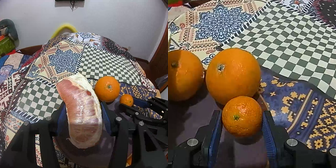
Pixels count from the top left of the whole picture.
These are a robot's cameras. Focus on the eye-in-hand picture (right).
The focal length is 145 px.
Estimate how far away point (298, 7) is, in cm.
30.4
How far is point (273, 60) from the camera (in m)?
0.218
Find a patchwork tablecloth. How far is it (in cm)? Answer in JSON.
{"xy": [302, 46], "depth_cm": 22.9}
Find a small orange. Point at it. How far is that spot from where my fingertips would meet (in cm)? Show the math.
Where the fingertips would meet: at (241, 120), depth ≈ 12.9 cm
Small orange: at (242, 115), depth ≈ 10.6 cm
Forward = object depth - fingertip depth = 10.6 - 12.9 = -2.3 cm
Right of the fingertips ≈ 0.1 cm
Down from the fingertips ≈ -1.0 cm
Total distance = sqrt(forward^2 + right^2 + down^2) = sqrt((-2.3)^2 + 0.1^2 + (-1.0)^2) = 2.5 cm
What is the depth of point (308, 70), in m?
0.192
